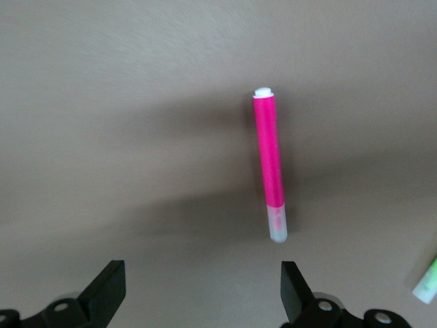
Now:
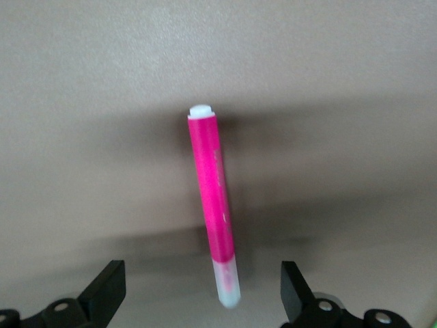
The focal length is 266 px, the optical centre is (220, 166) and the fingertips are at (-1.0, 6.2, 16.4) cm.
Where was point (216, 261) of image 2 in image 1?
[269, 206]
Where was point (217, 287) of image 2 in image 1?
[269, 227]
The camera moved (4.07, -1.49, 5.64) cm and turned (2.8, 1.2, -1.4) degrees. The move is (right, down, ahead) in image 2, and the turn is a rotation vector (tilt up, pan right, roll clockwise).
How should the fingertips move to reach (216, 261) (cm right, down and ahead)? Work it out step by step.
Match in image 1: (269, 206)
Lens distortion: small
Without the rotation = (269, 206) rotated by (-2.8, -1.2, 1.4) degrees = (263, 220)
Disparity in x = 263 - 216 = 47 px
Pixels from centre = 263 - 220 = 43 px
Depth = (focal length · move right - pixels from centre · move ahead) / disparity = (266 · 4.07 - 43 · 5.64) / 47 = (1082.62 - 242.52) / 47 = 840.1 / 47 = 17.9 cm
Right of the camera = (x - centre x) · depth / focal length = (216 - 220) · 17.9 / 266 = -0.3 cm
Down from the camera = (y - centre y) · depth / focal length = (261 - 166) · 17.9 / 266 = 6.4 cm
From the fingertips = (right, down, depth) - fingertips = (-0.3, 6.4, 17.9) - (-1.0, 6.2, 16.4) = (0.7, 0.2, 1.5) cm
Between the fingers? maybe
